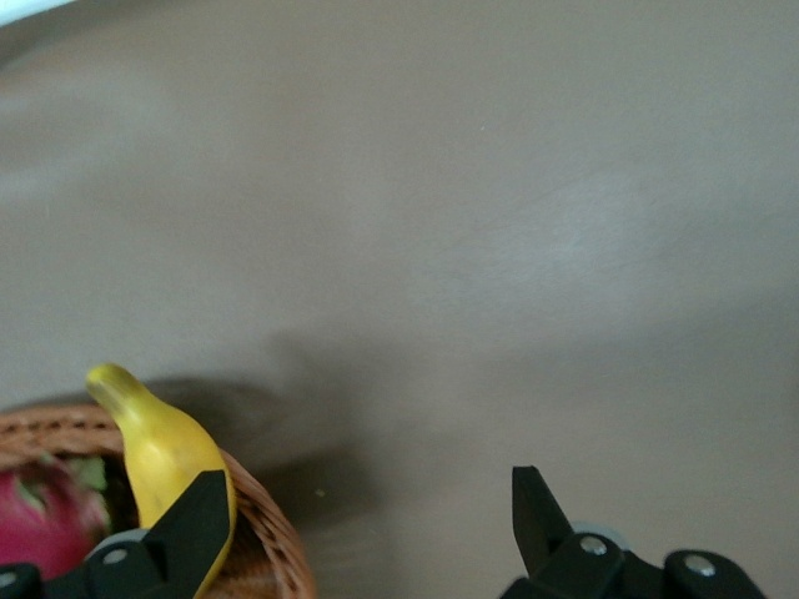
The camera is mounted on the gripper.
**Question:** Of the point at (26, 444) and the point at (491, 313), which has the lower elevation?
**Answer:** point at (491, 313)

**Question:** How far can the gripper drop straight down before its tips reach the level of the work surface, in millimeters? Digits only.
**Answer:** 146

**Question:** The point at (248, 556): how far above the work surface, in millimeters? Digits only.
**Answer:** 40

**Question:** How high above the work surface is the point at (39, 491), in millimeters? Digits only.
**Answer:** 62

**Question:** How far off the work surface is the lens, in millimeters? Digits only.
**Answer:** 312

